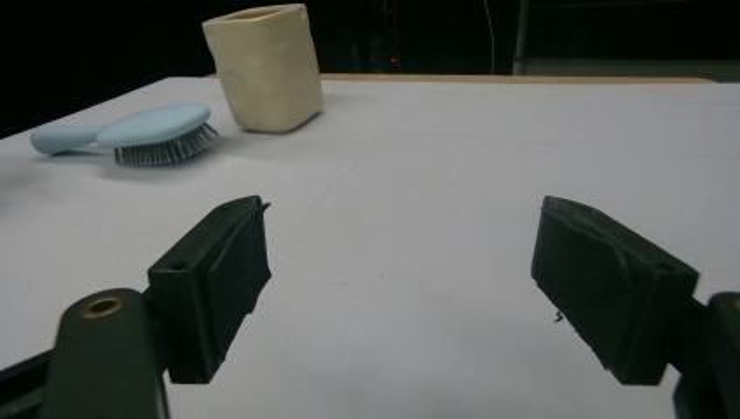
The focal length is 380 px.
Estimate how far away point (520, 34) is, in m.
1.48
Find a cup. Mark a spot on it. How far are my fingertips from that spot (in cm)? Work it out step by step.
Where the fingertips would meet: pixel (399, 231), depth ~ 11.2 cm
Cup: pixel (257, 39), depth ~ 32.9 cm
Forward = object depth - fingertip depth = 32.9 - 11.2 = 21.7 cm
Right of the fingertips ~ -10.6 cm
Down from the fingertips ~ -15.5 cm
Distance = sqrt(forward**2 + right**2 + down**2) = sqrt(21.7**2 + (-10.6)**2 + (-15.5)**2) = 28.7 cm
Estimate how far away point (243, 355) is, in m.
0.17
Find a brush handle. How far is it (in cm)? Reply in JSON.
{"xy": [54, 138], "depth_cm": 39.5}
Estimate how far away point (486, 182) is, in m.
0.26
